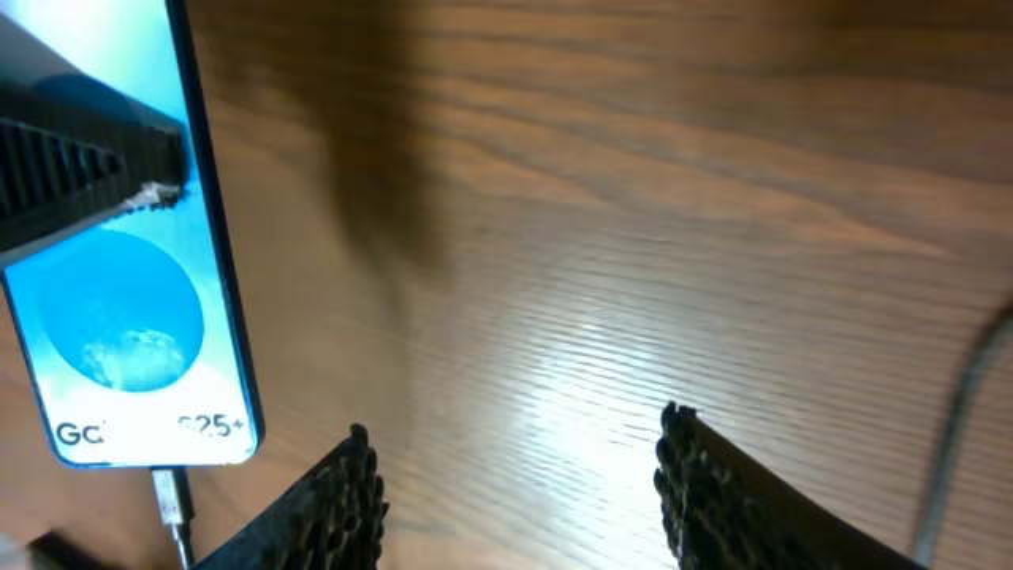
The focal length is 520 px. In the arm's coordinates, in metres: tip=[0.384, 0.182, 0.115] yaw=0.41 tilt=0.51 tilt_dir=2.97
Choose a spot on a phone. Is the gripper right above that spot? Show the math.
Phone: pixel (124, 295)
Going straight down, the gripper lands at: (635, 326)
Gap right in the picture ≈ -0.140 m
Gap up in the picture ≈ 0.018 m
Picture right, in the arm's axes = (cos(yaw), sin(yaw)) = (cos(0.41), sin(0.41)) = (0.917, 0.399)
Picture up, in the arm's axes = (-sin(yaw), cos(yaw)) = (-0.399, 0.917)
Move = gap right · picture right + gap up · picture up = -0.140 · (0.917, 0.399) + 0.018 · (-0.399, 0.917) = (-0.136, -0.039) m
New position = tip + move = (0.384, 0.182) + (-0.136, -0.039) = (0.248, 0.143) m
Distance to move = √((-0.136)² + (-0.039)²) = 0.141 m
Lined up (within 0.02 m)? 0.141 ≥ 0.02, so no
